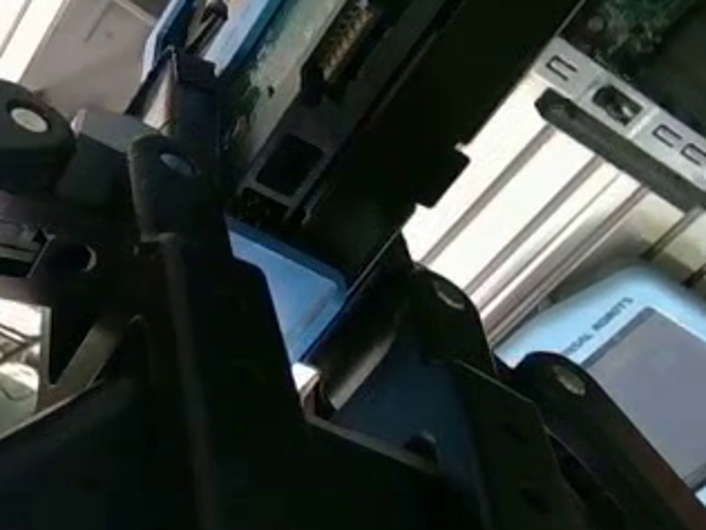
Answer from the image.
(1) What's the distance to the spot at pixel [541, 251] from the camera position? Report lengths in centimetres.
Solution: 60.8 centimetres from the camera.
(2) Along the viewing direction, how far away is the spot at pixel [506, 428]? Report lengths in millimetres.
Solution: Roughly 101 millimetres.
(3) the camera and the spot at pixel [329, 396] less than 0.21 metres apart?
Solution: yes
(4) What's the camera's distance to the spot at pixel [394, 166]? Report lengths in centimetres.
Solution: That's 12.7 centimetres.
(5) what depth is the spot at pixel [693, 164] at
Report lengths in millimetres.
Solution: Around 365 millimetres.
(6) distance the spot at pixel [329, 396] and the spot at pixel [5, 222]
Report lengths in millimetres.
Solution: 53 millimetres or so.
